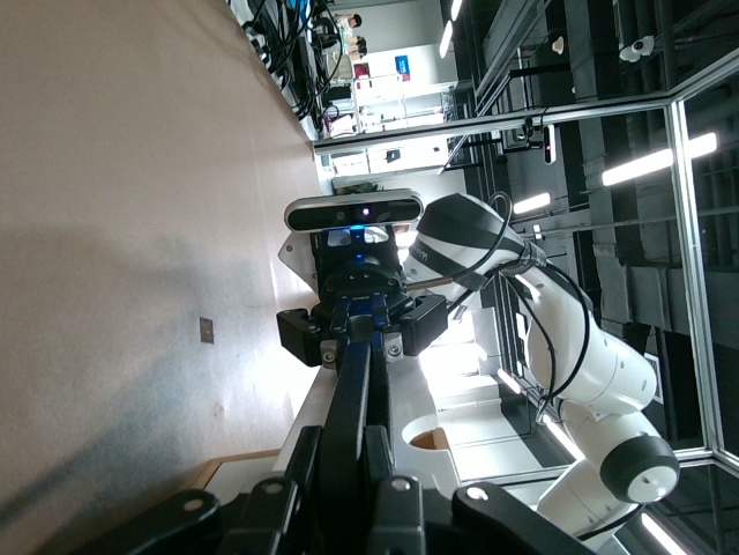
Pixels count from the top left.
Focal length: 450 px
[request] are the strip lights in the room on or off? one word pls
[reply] On
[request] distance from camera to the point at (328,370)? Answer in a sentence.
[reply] The point at (328,370) appears at a camera distance of 298 mm.
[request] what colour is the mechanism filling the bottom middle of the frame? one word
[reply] Black
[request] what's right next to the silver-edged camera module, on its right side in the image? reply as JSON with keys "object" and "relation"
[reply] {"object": "white robot arm with dark grey bands", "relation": "right of the camera module"}
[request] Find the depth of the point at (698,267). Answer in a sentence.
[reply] From the viewpoint of this photo, the point at (698,267) is 1476 mm away.
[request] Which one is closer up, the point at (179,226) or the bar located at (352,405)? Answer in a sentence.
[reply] Between the point at (179,226) and the bar located at (352,405), the lens is nearest to the bar located at (352,405).
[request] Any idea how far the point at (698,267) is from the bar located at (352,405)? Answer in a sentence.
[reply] The segment joining the point at (698,267) and the bar located at (352,405) has a length of 1709 mm.
